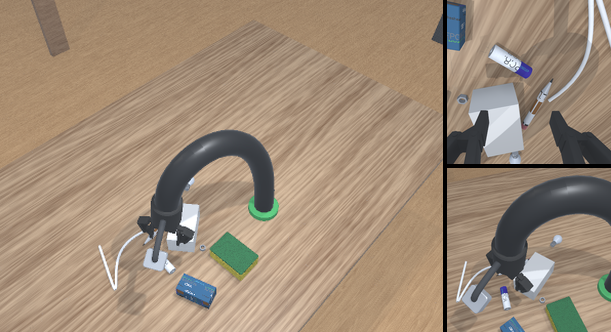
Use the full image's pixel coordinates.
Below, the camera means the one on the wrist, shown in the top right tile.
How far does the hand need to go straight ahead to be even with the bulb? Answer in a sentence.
Looking down the gripper's axis, the fingertips are behind the bulb by 3.4 inches.
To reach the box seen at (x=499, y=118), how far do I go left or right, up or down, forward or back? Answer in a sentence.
Along the gripper's own axes, the box seen at (x=499, y=118) is offset from the fingertips by 1.0 inches left, 1.8 inches down and 1.6 inches forward.
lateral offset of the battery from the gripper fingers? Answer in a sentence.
Laterally, the battery lies away from the gripper tips by 0.4 inches left.
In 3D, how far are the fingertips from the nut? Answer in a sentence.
The Euclidean distance from the gripper fingertips to the nut is 5.6 inches.
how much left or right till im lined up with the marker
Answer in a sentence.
The arm's lateral step to align the jaws with the marker is 1.6 inches right.
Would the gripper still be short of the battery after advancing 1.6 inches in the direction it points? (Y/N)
Y
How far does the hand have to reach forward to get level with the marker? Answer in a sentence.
Projected onto the approach axis, the distance from the fingertips to the marker comes to 3.8 inches.
